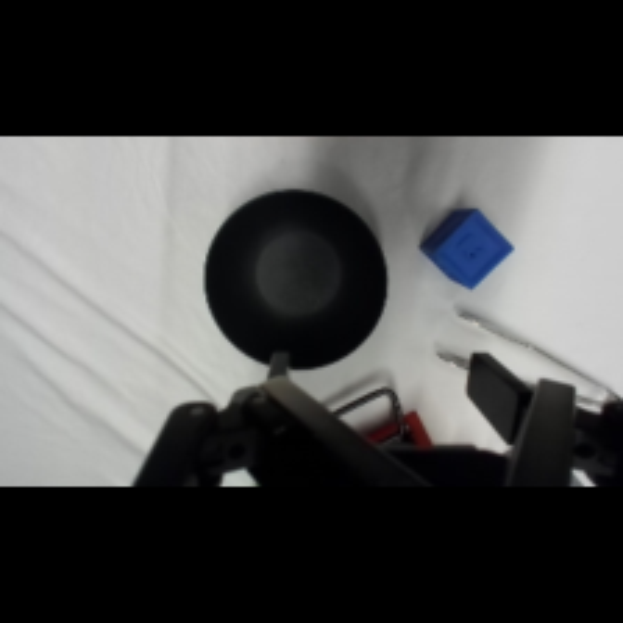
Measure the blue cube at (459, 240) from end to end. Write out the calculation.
Physical span ≈ 6.7 cm
Opposite edges: (443, 223), (490, 271)
Apparent span = sqrt((490 - 443)^2 + (271 - 223)^2) = 67 px
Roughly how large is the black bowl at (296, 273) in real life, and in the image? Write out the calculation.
Physical span ≈ 17.9 cm
Opposite edges: (207, 280), (385, 280)
Apparent span = 385 - 207 = 178 px
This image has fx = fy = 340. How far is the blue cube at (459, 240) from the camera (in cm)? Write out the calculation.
Depth = focal length * physical span / apparent span = 340 * 6.7 / 67 = 34.0 cm
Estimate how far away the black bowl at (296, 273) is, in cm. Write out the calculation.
Depth = focal length * physical span / apparent span = 340 * 17.9 / 178 = 34.2 cm
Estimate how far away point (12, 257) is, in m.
0.377
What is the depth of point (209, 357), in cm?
41.1
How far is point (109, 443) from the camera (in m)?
0.441
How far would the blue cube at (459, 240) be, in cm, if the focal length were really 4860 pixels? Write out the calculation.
Depth = focal length * physical span / apparent span = 4860 * 6.7 / 67 = 486.0 cm
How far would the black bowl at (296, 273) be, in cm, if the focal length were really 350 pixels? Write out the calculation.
Depth = focal length * physical span / apparent span = 350 * 17.9 / 178 = 35.2 cm
